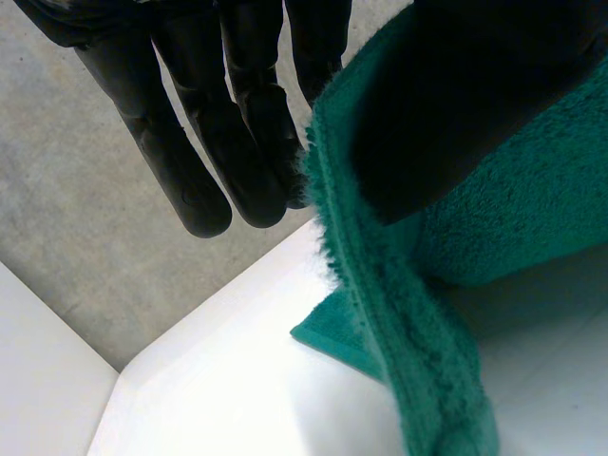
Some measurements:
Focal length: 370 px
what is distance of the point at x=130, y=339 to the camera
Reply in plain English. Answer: It's about 67.7 cm away.
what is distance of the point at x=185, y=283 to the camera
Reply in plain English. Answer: It's about 68.7 cm away.
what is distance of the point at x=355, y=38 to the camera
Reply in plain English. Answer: It's about 69.4 cm away.
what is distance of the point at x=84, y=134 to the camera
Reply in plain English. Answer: It's about 60.5 cm away.
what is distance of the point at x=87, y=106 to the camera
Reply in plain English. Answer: It's about 59.9 cm away.
